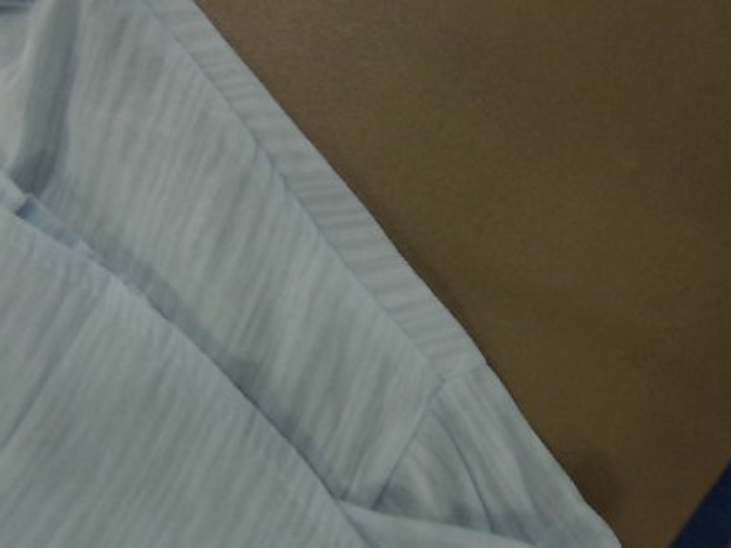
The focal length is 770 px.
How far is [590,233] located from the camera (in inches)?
6.91

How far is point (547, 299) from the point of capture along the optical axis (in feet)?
0.577

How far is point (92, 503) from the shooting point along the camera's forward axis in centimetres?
19.0

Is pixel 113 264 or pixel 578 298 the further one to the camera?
pixel 113 264

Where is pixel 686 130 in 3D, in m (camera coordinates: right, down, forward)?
(0.072, -0.032, 0.174)

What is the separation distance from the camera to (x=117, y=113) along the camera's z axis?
0.651 feet

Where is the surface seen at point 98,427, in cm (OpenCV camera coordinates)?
(-6.7, 3.9, 19.2)

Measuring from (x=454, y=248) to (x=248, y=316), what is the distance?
0.053 metres

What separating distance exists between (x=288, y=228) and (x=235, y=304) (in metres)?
0.023

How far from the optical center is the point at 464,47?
0.606 feet

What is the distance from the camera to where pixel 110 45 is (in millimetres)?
200

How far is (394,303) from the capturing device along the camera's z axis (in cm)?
18.1

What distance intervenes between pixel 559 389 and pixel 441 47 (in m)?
0.085

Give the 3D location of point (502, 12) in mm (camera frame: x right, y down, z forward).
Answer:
(32, -62, 184)

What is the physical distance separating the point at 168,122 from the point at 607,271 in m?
0.113

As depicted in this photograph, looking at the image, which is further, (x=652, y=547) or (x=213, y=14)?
(x=213, y=14)

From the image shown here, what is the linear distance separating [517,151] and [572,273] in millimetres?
31

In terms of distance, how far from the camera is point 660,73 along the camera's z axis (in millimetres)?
176

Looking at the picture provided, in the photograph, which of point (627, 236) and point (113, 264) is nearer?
point (627, 236)

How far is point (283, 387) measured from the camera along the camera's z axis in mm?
185

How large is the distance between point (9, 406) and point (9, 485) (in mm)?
20
